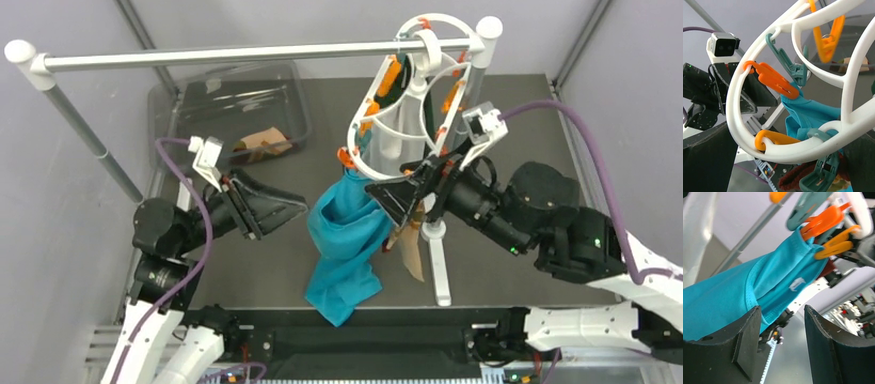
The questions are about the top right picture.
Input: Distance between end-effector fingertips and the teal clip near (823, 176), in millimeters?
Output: 58mm away.
